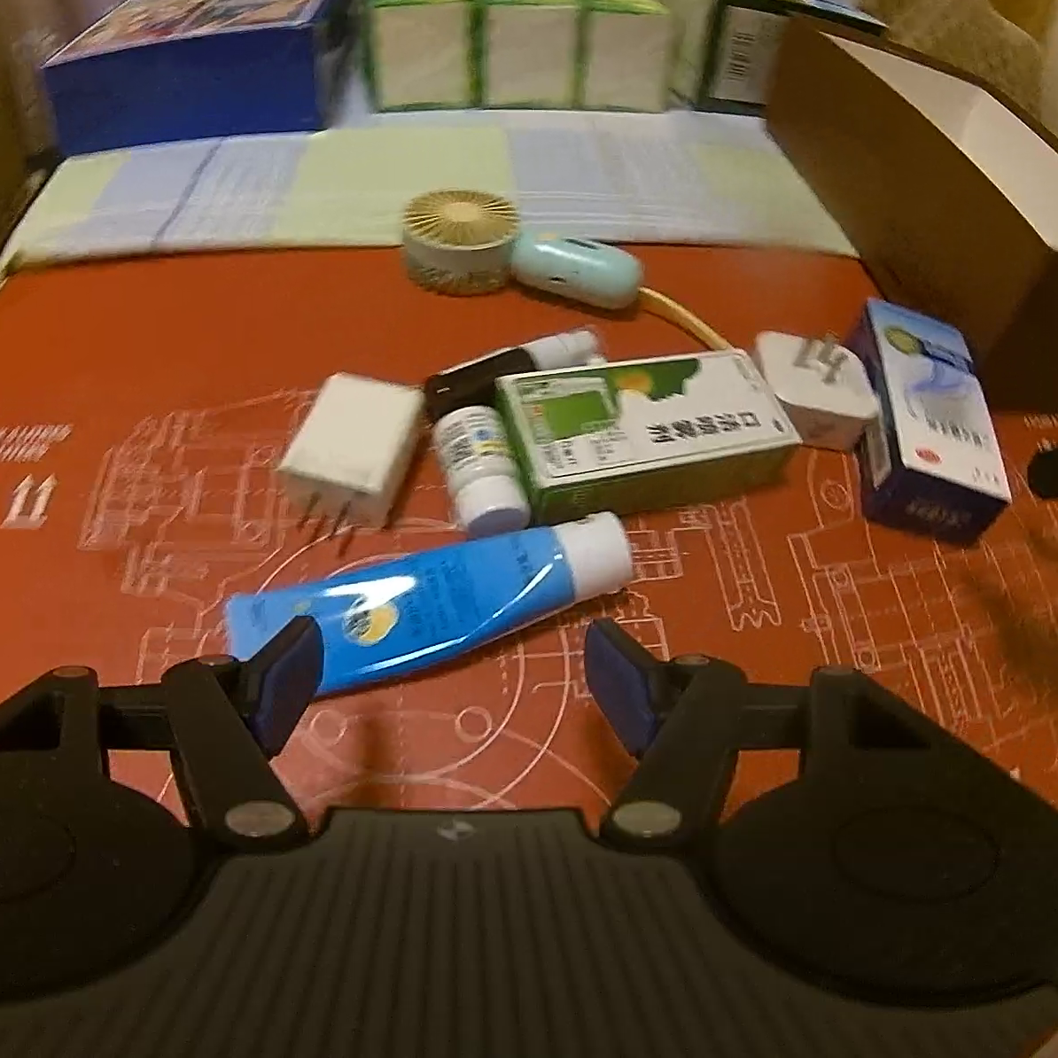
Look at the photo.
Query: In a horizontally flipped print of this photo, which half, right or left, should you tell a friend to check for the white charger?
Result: right
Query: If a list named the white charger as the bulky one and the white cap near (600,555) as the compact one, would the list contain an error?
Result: no
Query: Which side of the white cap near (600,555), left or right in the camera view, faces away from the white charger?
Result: right
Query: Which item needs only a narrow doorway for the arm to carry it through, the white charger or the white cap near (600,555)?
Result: the white cap
